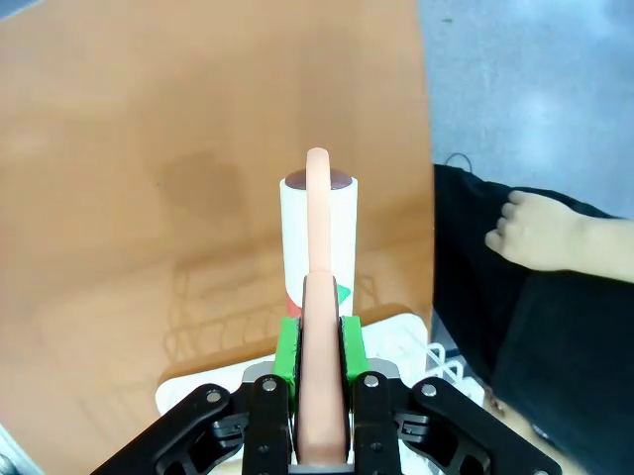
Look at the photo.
> Report the depth value at the spot at <34, 365>.
about 29.1 cm
> Report the depth value at the spot at <591, 151>.
about 155.8 cm
> Report the depth value at the spot at <464, 61>.
about 117.7 cm
> Report the depth value at the spot at <145, 155>.
about 26.6 cm
> Report the depth value at the spot at <324, 174>.
about 16.0 cm
> Report the depth value at the spot at <142, 452>.
about 7.7 cm
> What is the depth value of the spot at <221, 250>?
about 31.5 cm
